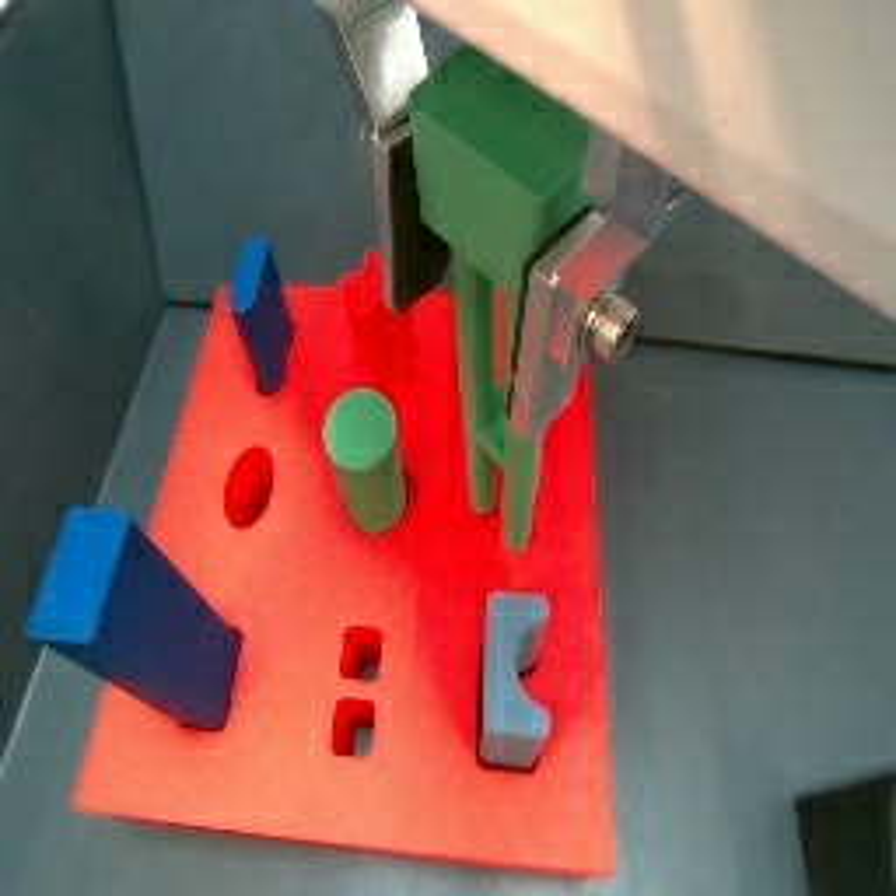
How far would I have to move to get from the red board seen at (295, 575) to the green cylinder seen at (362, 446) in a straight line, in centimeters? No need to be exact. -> 7
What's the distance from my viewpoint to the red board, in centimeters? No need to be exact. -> 27
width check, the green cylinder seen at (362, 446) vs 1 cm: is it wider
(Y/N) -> Y
